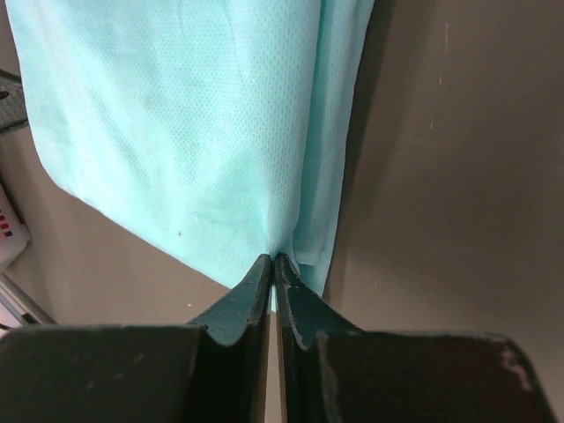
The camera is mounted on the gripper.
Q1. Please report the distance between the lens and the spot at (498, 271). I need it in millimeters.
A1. 120 mm

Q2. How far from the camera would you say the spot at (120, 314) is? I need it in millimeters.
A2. 340 mm

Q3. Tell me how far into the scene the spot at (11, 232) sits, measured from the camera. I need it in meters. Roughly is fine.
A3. 0.42 m

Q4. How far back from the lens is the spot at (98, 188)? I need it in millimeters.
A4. 211 mm

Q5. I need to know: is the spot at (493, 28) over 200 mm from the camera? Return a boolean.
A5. False

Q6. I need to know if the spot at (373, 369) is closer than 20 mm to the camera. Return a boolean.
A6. False

